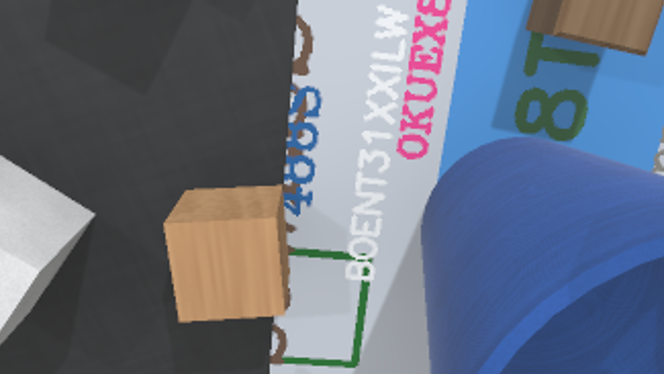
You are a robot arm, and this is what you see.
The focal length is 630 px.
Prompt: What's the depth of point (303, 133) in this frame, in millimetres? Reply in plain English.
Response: The depth of point (303, 133) is 188 millimetres.

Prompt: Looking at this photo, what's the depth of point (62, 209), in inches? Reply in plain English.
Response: Relative to the camera, point (62, 209) sits at a depth of 7.4 inches.

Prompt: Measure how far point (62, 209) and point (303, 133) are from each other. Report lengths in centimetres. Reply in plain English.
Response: As the crow flies, point (62, 209) to point (303, 133) is 7.2 centimetres.

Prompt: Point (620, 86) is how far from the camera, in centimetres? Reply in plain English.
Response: Looking through the camera, point (620, 86) is about 18.5 centimetres away.

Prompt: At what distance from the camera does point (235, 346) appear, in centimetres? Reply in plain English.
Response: In this image, the depth of point (235, 346) is roughly 21.1 centimetres.

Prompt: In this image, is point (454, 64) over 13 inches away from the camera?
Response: No.

